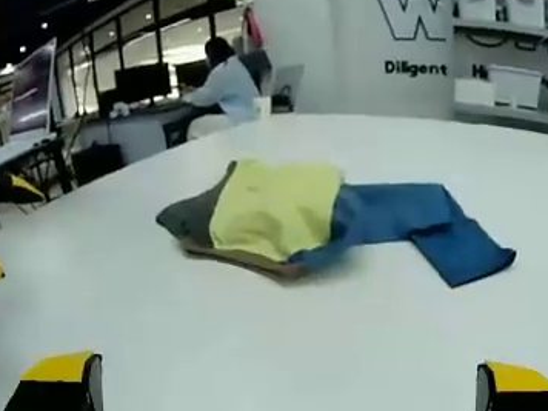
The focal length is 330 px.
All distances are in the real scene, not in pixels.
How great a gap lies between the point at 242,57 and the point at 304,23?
59.0 centimetres

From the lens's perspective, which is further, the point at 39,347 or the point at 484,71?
the point at 484,71

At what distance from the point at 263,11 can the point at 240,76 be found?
859mm

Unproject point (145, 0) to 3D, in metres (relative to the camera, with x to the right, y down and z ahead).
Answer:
(-1.908, -3.020, 3.838)

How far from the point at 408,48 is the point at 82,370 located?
111.04 inches

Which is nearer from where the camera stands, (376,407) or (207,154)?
(376,407)

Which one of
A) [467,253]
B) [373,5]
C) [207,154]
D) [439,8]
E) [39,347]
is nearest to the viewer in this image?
[39,347]

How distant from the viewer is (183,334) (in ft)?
0.76

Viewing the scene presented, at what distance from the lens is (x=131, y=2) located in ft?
12.49

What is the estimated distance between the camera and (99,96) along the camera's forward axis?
102.80 inches

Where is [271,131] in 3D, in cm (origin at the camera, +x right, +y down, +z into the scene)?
(-0.7, -21.7, 94.2)

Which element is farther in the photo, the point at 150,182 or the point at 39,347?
the point at 150,182

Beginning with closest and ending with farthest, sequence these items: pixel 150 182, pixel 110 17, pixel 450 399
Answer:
pixel 450 399 < pixel 150 182 < pixel 110 17

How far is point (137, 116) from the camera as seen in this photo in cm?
226.9

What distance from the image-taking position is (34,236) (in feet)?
1.42

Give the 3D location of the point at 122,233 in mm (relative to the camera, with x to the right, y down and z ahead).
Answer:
(-208, 37, 412)

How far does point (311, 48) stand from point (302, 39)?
11.5 cm

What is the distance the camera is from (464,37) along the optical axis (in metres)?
1.99

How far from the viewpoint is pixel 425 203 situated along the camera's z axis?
360 millimetres

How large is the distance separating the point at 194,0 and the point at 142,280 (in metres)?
4.30

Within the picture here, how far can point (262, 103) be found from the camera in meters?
1.13

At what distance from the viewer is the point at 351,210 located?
33.0 cm

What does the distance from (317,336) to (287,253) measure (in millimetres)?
109
